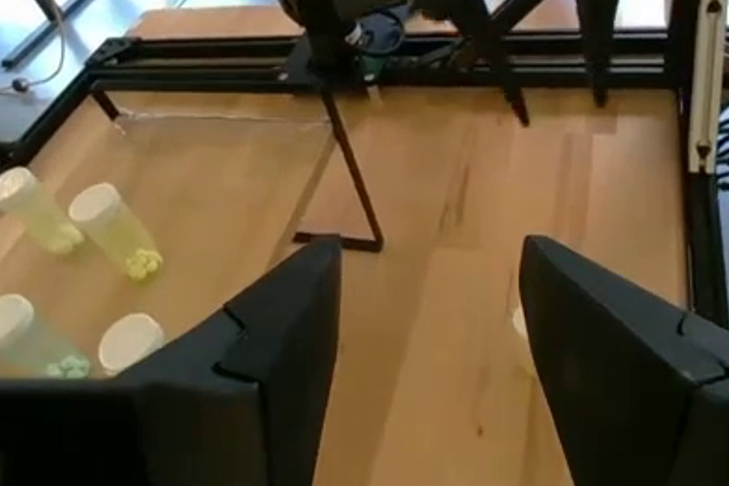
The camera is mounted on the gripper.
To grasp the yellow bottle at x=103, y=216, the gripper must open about 2.5 cm.
